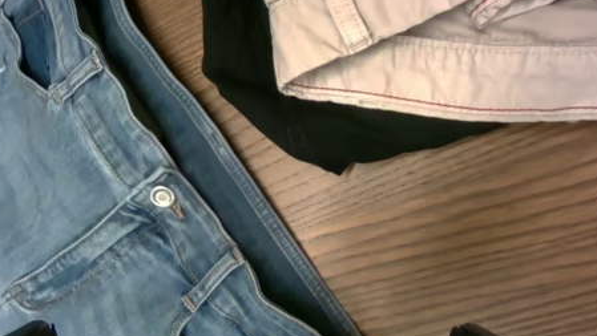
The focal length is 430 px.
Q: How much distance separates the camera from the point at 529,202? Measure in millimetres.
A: 259 mm.
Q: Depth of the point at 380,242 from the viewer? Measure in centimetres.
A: 27.6 cm.
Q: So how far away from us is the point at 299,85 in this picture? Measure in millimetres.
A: 244 mm.
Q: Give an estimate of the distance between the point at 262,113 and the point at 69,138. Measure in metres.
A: 0.146 m.
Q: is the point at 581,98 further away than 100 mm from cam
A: Yep.
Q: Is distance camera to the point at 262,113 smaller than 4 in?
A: Nope.
